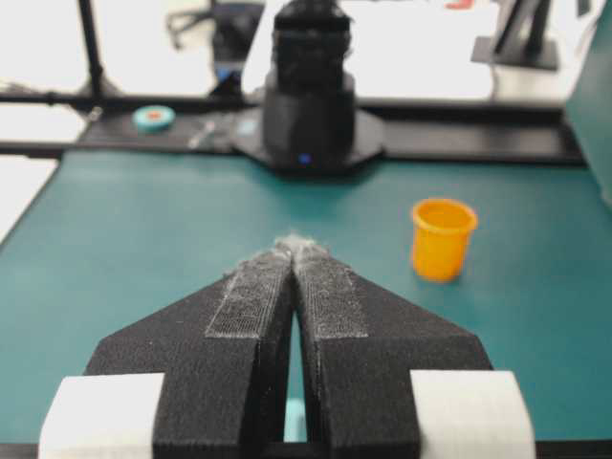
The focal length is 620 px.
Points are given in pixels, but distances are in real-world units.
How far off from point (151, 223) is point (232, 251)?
11.0 cm

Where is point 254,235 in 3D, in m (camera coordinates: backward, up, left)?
(-0.685, 0.003, 0.052)

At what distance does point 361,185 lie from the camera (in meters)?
0.793

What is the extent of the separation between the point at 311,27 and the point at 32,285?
42.2cm

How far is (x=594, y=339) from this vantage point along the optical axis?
555 mm

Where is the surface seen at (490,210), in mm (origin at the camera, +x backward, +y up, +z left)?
(-744, 33, -225)

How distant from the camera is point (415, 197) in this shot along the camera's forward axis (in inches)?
30.21

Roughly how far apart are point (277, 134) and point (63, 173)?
28.0 centimetres

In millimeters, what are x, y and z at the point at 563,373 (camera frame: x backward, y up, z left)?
(-518, -113, -218)

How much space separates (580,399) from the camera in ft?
1.622

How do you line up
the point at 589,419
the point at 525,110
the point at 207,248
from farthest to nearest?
1. the point at 525,110
2. the point at 207,248
3. the point at 589,419

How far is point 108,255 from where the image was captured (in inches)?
25.42

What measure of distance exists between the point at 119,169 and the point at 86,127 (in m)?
0.151

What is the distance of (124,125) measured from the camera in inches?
36.49

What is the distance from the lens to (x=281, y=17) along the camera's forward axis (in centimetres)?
72.9

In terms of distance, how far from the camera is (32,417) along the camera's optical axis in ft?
1.523

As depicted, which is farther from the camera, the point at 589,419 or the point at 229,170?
the point at 229,170

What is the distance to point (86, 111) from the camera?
974mm

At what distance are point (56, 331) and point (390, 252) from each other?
33.8 cm

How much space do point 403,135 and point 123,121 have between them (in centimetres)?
42.0

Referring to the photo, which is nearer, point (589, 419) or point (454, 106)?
point (589, 419)

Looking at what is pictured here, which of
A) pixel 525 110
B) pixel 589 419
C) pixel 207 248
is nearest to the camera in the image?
pixel 589 419
